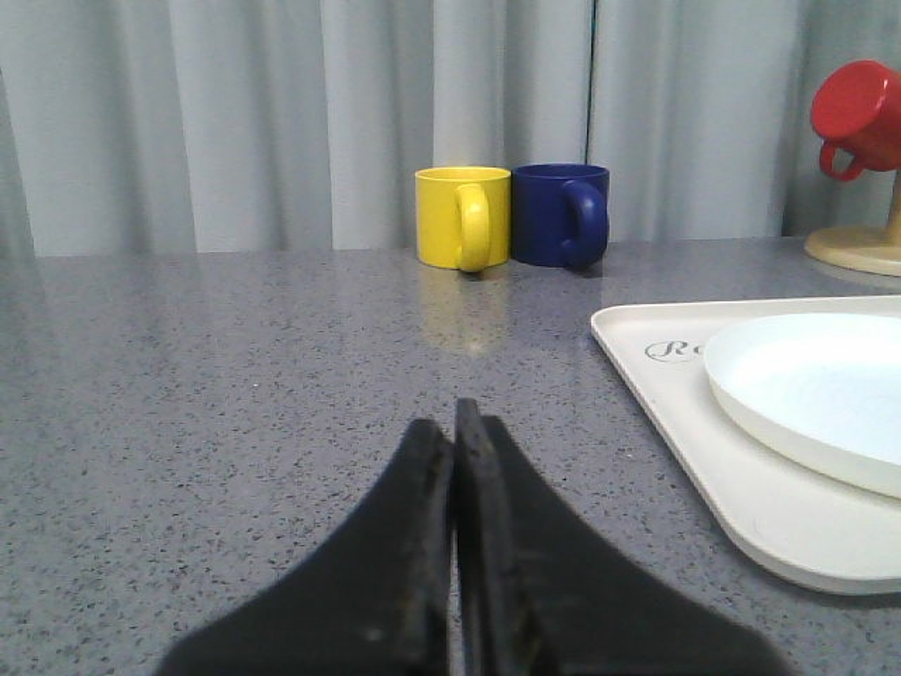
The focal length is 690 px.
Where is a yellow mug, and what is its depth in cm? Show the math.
Position in the image: (461, 200)
Opposite edges: (417, 218), (508, 218)
Size in pixels = 508 - 417 = 91 px
Actual size ≈ 8.3 cm
Distance from the camera = focal length × actual size / size in pixels = 690 × 8.3 / 91 = 62.9 cm
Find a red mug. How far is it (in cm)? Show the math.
Position in the image: (855, 111)
Opposite edges: (855, 62), (855, 176)
Size in pixels = 176 - 62 = 114 px
Actual size ≈ 9.4 cm
Distance from the camera = focal length × actual size / size in pixels = 690 × 9.4 / 114 = 56.9 cm
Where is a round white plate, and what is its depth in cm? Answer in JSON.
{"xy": [808, 383], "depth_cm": 37.9}
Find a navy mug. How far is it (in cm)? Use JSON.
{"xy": [558, 200], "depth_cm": 59.4}
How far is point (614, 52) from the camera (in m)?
0.64
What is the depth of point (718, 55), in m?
0.66
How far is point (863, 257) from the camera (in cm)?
59.0
